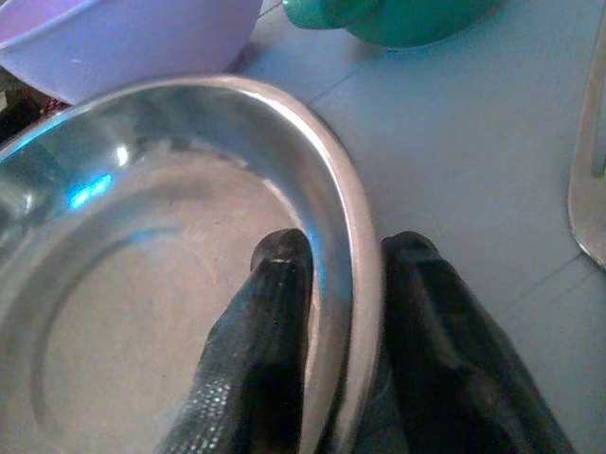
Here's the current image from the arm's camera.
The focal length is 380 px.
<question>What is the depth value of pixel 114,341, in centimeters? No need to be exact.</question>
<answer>Estimated at 13 cm.</answer>
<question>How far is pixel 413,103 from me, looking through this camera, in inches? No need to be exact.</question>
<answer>5 in from the camera.</answer>
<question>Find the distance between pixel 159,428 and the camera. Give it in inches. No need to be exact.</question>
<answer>The depth is 4 in.</answer>
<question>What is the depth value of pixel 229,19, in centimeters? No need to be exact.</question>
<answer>It's 16 cm away.</answer>
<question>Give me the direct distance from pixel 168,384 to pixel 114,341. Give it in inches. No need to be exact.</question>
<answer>Best guess: 1 in.</answer>
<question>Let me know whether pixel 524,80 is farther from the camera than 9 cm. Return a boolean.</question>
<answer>true</answer>
